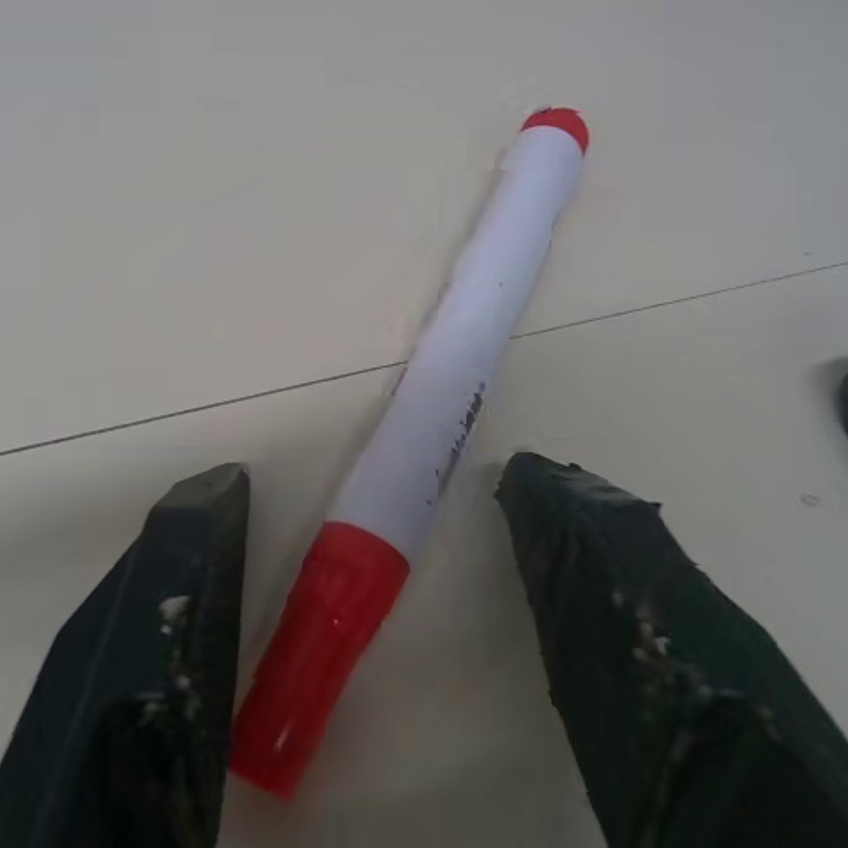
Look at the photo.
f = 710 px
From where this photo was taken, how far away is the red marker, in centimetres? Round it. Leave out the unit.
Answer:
10
